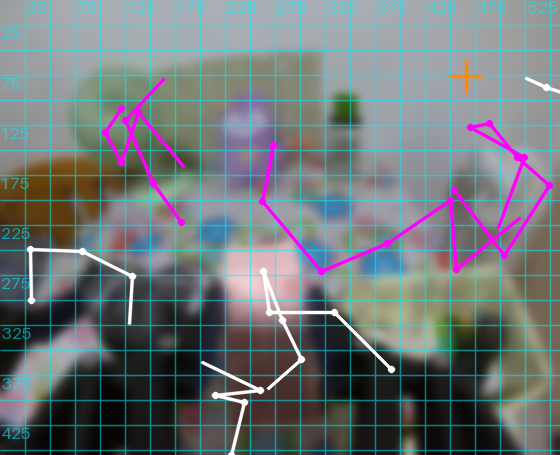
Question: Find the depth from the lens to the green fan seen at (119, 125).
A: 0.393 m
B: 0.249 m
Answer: A: 0.393 m

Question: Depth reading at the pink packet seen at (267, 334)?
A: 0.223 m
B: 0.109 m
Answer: B: 0.109 m

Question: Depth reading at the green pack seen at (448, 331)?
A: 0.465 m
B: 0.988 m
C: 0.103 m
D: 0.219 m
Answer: D: 0.219 m

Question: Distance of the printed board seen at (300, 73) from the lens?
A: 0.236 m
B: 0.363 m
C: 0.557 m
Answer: C: 0.557 m

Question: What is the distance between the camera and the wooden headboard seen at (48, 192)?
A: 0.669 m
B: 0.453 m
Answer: A: 0.669 m

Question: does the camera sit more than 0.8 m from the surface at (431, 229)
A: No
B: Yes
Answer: A: No

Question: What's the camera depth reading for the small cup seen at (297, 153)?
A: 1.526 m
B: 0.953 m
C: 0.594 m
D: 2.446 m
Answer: C: 0.594 m

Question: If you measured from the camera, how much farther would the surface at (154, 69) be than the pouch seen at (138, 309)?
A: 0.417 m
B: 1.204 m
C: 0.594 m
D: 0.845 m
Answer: A: 0.417 m

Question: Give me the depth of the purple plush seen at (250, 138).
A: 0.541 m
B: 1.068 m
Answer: A: 0.541 m

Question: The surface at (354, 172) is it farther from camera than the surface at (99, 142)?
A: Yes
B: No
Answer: A: Yes

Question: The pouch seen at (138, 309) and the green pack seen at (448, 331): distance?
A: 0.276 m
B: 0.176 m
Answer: A: 0.276 m

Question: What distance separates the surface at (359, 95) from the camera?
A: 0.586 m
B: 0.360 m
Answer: A: 0.586 m

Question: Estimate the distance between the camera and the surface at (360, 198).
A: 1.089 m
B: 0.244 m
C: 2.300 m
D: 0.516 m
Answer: D: 0.516 m

